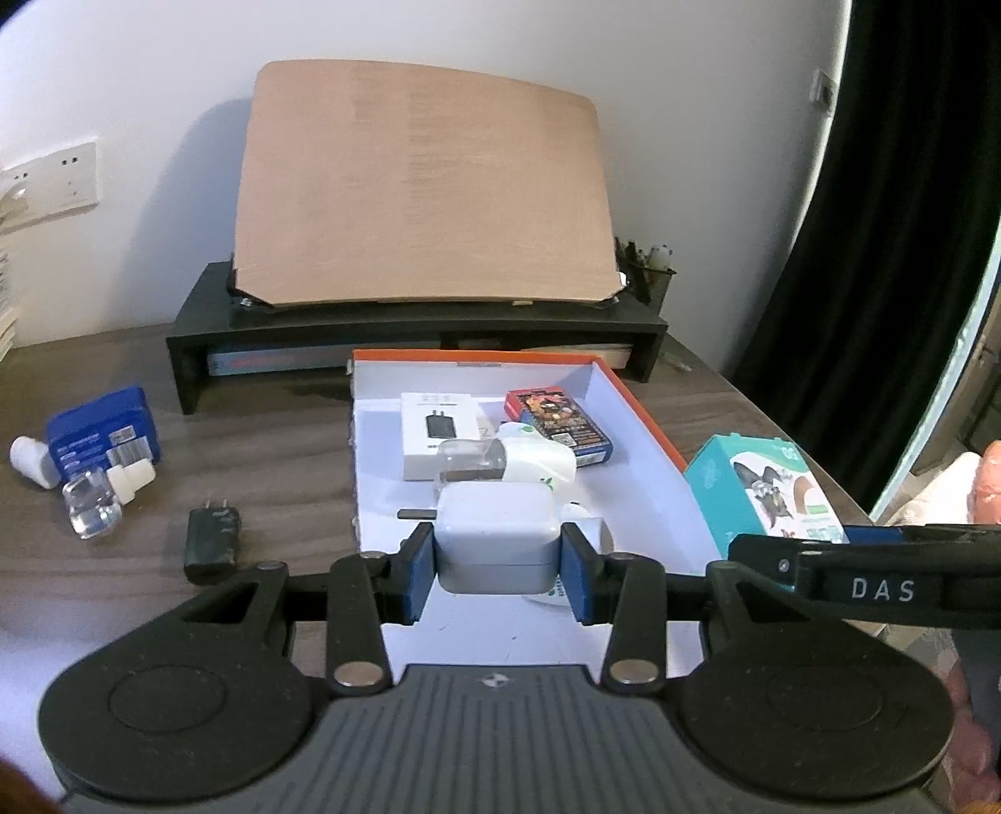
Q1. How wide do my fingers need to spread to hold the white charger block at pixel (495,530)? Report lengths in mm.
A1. 37

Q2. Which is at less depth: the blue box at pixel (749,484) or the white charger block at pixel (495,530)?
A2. white charger block

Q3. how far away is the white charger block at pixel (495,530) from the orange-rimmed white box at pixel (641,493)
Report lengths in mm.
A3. 250

